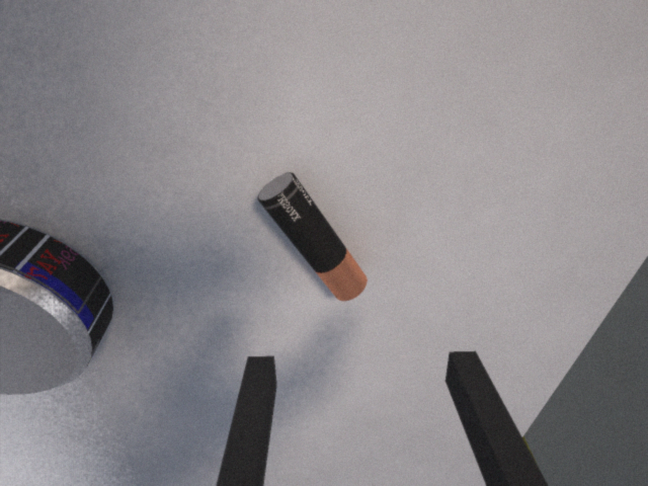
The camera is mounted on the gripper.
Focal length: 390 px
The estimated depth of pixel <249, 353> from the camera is 23 cm.
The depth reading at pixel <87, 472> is 31 cm.
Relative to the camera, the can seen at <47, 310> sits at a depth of 16 cm.
